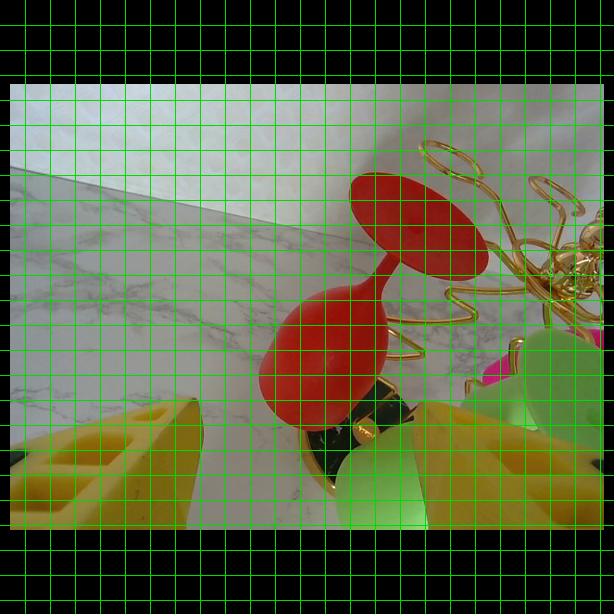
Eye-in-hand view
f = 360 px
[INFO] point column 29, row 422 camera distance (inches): 13.0
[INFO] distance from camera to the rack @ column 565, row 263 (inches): 8.5
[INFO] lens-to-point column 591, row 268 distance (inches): 8.2
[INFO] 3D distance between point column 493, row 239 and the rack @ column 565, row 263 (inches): 21.8
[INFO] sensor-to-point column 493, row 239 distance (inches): 28.2
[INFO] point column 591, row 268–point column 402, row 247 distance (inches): 5.2
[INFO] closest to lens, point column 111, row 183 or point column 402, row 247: point column 402, row 247
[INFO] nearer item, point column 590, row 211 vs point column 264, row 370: point column 264, row 370
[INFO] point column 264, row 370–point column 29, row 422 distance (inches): 9.4
